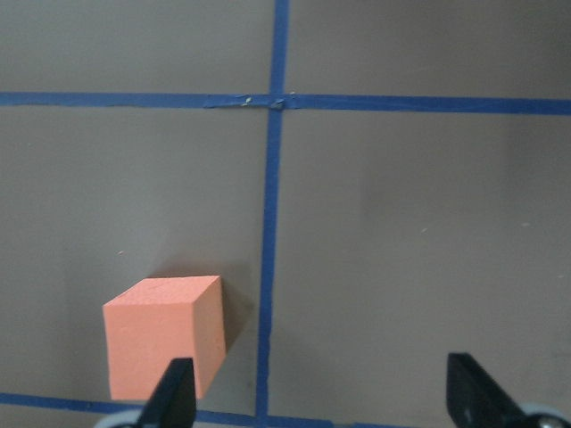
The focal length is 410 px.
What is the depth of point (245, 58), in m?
0.28
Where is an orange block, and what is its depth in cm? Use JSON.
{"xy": [163, 320], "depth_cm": 24.5}
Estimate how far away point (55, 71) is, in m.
0.29
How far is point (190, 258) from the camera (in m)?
0.30
